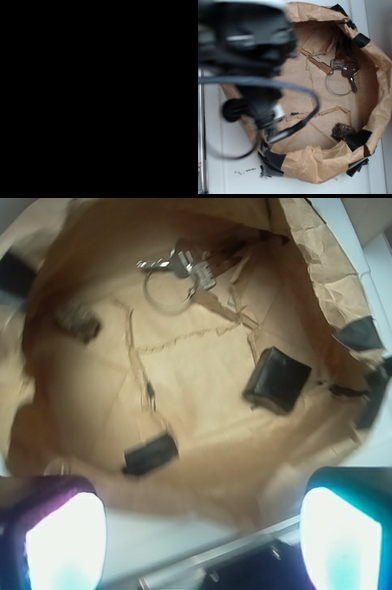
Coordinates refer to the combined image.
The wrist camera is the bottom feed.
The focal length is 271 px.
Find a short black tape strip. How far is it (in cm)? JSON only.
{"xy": [151, 453], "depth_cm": 25.0}
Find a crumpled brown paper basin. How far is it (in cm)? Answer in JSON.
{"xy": [191, 468], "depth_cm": 23.7}
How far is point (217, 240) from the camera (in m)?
0.251
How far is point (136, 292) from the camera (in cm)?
25.3
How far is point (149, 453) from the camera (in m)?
0.250
